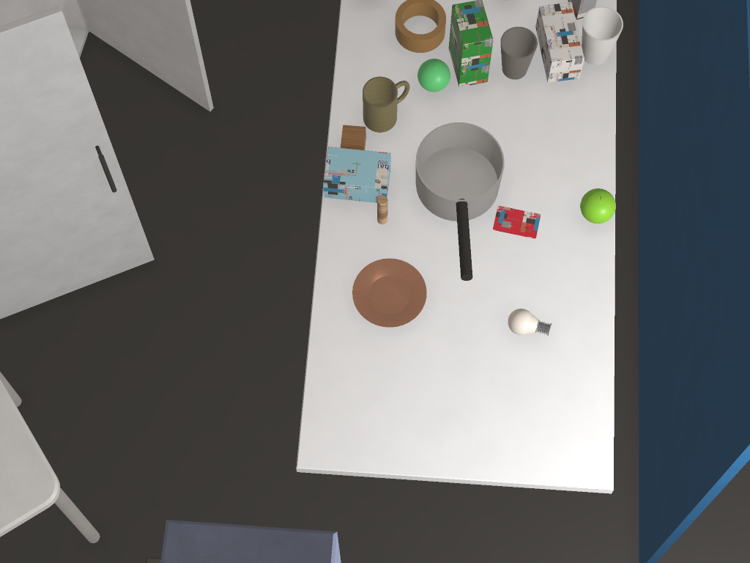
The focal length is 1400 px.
### From this vantage point, how far off is the box located at 470,42, in meters? Answer in a sentence.
The z-distance from the camera to the box located at 470,42 is 2.71 meters.

### What's the depth of the plate located at 389,292 in this frame, in meters? Answer in a sentence.
Looking through the camera, the plate located at 389,292 is about 2.68 meters away.

### What's the distance from my viewpoint to the cup located at 517,51, in meters? Answer in a sentence.
The range from the camera to the cup located at 517,51 is 2.86 meters.

### How much distance separates the camera from the card located at 516,222, in meters? Answer in a sentence.
Measured from the camera, the card located at 516,222 is 2.74 meters away.

### From the camera, how far is pixel 280,498, in meters? Answer in a sentence.
In this image, the depth of pixel 280,498 is roughly 3.19 meters.

### Depth reading at pixel 346,74, in meters? Tell me briefly.
Measured from the camera, pixel 346,74 is 2.87 meters away.

### What's the camera's distance to pixel 578,410, in meters? Tell me briefly.
The depth at pixel 578,410 is 2.60 meters.

